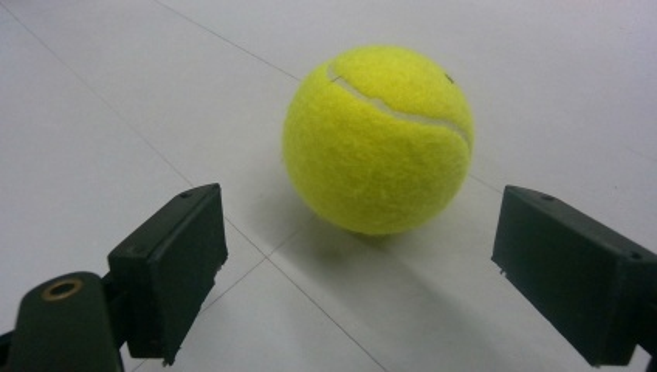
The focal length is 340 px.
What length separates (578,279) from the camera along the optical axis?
0.068 metres

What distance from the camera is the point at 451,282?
4.91 inches

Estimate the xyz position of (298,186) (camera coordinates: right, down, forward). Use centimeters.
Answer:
(-1.0, 0.0, 11.5)

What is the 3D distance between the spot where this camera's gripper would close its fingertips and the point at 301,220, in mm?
37

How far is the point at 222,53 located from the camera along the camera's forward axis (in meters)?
0.229

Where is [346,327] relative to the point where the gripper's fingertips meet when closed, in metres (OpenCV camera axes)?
(-0.003, 0.042, 0.002)

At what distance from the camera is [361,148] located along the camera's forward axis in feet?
0.311

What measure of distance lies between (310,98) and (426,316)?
8.4 centimetres

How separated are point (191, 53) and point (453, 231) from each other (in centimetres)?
20.2

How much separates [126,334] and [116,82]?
0.193m

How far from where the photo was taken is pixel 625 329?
6.2cm

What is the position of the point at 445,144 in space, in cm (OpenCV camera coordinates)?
(3.4, -1.2, 9.7)

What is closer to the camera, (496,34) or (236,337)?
(236,337)

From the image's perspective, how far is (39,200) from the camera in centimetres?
14.8

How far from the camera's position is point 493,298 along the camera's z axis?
0.121 metres

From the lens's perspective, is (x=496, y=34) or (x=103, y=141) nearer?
(x=103, y=141)

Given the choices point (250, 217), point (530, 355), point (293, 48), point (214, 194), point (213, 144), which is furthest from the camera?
point (293, 48)

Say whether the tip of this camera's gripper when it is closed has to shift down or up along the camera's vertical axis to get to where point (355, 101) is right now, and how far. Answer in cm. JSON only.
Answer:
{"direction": "up", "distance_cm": 3.0}

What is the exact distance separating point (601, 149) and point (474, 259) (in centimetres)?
10.2

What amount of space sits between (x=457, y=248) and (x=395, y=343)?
46 millimetres

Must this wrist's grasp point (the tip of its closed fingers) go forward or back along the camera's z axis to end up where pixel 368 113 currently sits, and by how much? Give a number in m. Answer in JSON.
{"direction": "back", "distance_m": 0.018}

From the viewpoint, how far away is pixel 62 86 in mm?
204

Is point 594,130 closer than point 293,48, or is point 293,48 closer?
point 594,130

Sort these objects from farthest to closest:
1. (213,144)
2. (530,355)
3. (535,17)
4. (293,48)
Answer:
(535,17) > (293,48) > (213,144) > (530,355)

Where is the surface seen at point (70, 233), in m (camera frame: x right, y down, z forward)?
(-0.106, 0.020, 0.138)

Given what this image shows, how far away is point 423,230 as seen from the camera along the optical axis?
0.139 meters

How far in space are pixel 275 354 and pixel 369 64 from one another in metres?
0.096
